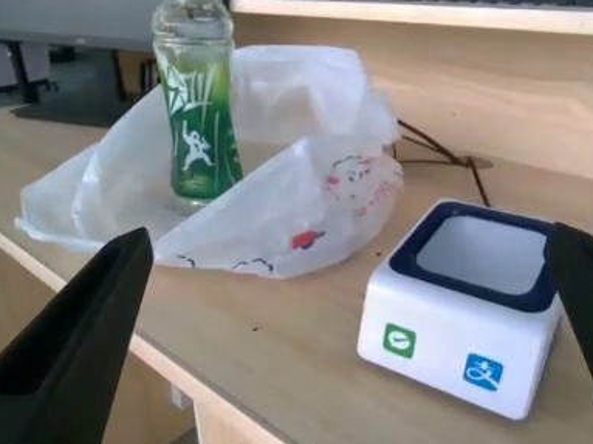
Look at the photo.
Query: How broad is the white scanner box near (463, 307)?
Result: 93 millimeters
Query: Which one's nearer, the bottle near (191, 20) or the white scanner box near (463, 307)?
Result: the white scanner box
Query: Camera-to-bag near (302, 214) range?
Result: 367 millimeters
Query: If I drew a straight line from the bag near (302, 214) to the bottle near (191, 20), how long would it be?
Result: 185 millimeters
